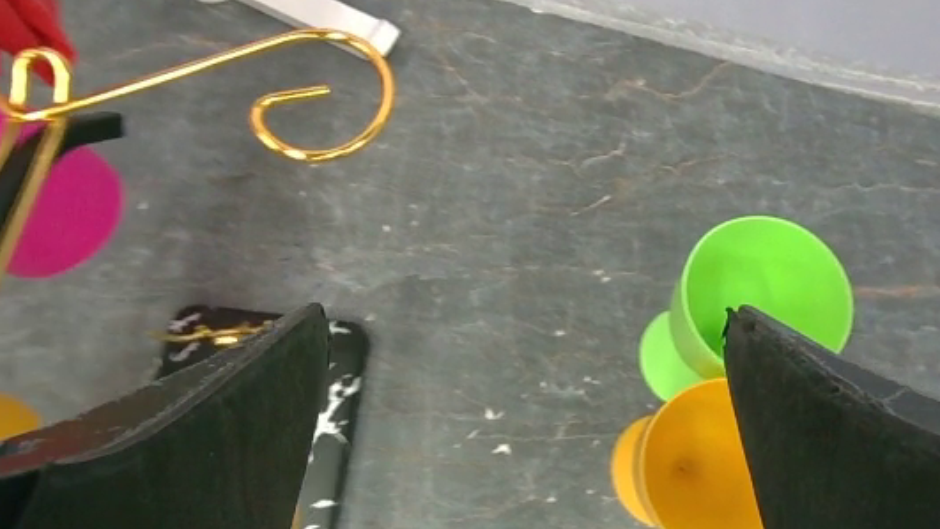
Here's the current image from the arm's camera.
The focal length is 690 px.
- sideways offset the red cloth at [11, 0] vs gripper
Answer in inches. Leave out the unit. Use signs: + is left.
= +10.1
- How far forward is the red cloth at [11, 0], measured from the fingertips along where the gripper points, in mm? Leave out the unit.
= 231
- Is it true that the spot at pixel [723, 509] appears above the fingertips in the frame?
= no
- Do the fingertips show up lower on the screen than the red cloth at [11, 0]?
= yes
